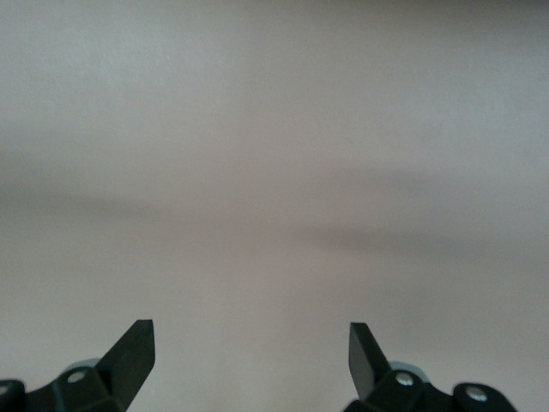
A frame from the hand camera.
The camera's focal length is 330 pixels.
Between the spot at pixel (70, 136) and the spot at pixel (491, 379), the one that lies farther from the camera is the spot at pixel (491, 379).
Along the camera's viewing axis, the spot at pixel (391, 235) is 0.53 m out.
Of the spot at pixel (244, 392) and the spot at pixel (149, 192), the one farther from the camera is the spot at pixel (244, 392).
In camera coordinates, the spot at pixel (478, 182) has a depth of 0.51 m.
